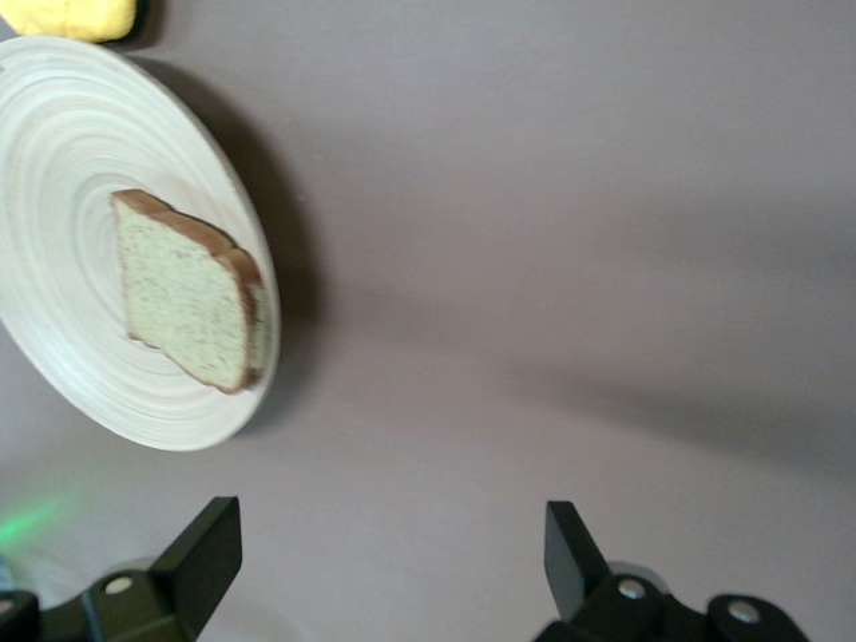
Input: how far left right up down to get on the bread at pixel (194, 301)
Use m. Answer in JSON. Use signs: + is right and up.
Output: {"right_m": -0.14, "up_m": 0.05}
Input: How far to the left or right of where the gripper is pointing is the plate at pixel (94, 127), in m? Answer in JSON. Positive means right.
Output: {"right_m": -0.21}
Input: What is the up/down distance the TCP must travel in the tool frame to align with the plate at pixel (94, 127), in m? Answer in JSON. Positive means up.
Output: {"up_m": 0.17}
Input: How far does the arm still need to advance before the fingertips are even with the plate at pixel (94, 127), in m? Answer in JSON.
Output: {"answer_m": 0.20}
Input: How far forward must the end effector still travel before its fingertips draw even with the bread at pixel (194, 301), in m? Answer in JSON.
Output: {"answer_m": 0.18}
